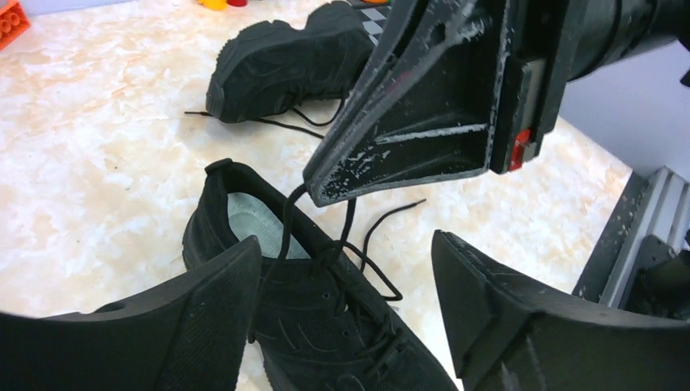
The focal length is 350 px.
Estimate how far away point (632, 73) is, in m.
0.59
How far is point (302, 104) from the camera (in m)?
0.43
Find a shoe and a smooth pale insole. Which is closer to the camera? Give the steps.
Shoe: pixel (283, 65), depth: about 37.4 cm
Smooth pale insole: pixel (252, 219), depth: about 30.0 cm
Compare the depths: 30.0 < 37.4
Closer: smooth pale insole
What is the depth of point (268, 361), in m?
0.26
